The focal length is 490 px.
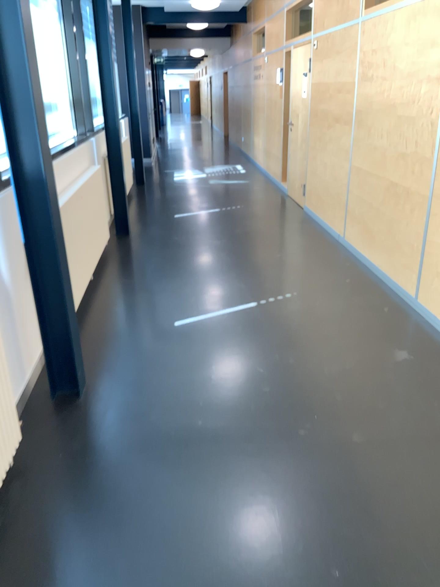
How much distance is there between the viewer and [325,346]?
3168 millimetres

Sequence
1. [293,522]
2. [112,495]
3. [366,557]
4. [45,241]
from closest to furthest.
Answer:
[366,557] → [293,522] → [112,495] → [45,241]

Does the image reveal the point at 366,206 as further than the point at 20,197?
Yes

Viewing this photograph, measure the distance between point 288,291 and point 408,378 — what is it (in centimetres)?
144

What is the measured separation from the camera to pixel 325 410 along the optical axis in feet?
8.28

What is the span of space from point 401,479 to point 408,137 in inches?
96.6

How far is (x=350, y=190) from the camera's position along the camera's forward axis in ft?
15.5

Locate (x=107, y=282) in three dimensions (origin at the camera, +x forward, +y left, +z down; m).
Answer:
(4.28, 0.97, -0.04)

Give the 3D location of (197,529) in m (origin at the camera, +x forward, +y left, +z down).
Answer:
(1.84, 0.08, 0.91)

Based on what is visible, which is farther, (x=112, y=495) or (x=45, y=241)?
(x=45, y=241)

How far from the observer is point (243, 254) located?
499 cm

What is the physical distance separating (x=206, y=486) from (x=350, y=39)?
417 cm

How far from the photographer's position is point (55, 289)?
2.42 metres

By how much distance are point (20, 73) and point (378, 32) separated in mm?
3011

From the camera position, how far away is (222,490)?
6.63 feet

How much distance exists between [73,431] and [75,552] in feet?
2.33

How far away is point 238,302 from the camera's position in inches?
151

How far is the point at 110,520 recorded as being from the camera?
6.20 ft

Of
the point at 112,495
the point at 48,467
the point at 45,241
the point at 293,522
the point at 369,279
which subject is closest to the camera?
the point at 293,522

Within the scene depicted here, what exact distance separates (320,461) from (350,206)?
3.13 metres

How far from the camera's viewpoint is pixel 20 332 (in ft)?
8.38

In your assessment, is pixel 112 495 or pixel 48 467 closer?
pixel 112 495

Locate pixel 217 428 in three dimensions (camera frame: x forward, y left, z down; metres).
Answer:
(2.40, 0.01, 0.69)
